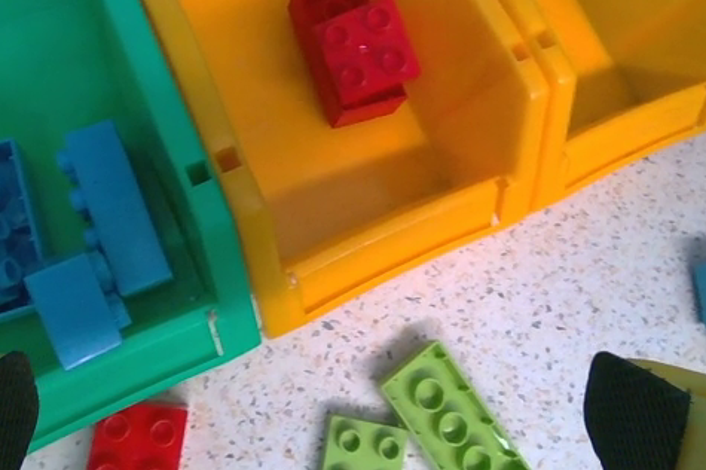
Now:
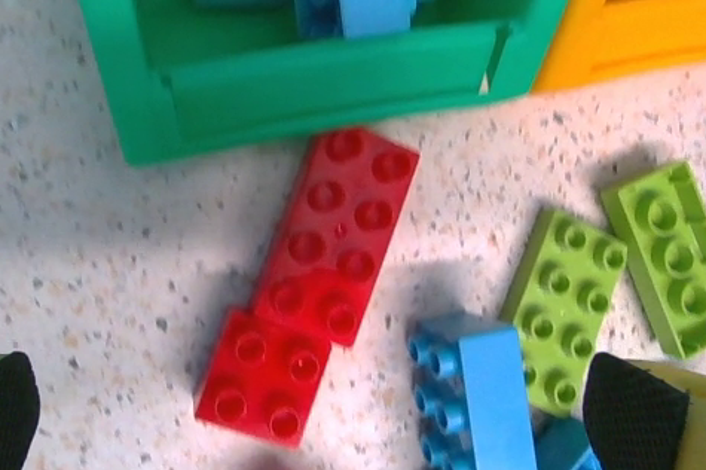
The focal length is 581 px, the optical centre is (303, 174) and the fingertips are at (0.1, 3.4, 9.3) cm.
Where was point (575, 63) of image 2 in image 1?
[288, 312]
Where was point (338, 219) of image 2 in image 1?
out of view
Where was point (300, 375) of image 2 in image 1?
out of view
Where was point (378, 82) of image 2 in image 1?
[119, 380]
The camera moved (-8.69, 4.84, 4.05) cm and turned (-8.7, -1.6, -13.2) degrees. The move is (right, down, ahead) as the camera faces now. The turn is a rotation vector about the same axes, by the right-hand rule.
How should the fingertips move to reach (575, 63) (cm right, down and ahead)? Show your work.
Match in image 1: (288, 312)
Lens distortion: small
Corrected for the turn = (288, 312) rotated by (8.7, 1.6, 13.2) degrees = (284, 217)
Disparity in x = 284 - 575 = -291 px
Pixels from centre = 284 - 303 = -19 px
Depth = (focal length * move right - pixels from centre * move ahead) / disparity = (581 * (-8.69) - (-19) * 4.05) / (-291) = (-5048.89 - (-76.95)) / (-291) = -4971.94 / (-291) = 17.1 cm
Right of the camera = (x - centre x) * depth / focal length = (575 - 303) * 17.1 / 581 = 8.0 cm
Down from the camera = (y - centre y) * depth / focal length = (63 - 174) * 17.1 / 581 = -3.3 cm
Offset = (right, down, depth) - fingertips = (8.0, -3.3, 17.1) - (0.1, 3.4, 9.3) = (7.9, -6.7, 7.8) cm
Between the fingers? no
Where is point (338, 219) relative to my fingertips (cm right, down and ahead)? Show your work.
Match in image 1: out of view, so can't triangulate
Depth by eye ≈ 17.2 cm
Right of the camera = (x - centre x) * depth / focal length = (338 - 303) * 17.2 / 581 = 1.0 cm
Down from the camera = (y - centre y) * depth / focal length = (219 - 174) * 17.2 / 581 = 1.3 cm
Offset = (right, down, depth) - fingertips = (1.0, 1.3, 17.2) - (0.1, 3.4, 9.3) = (0.9, -2.1, 7.9) cm
Between the fingers? no
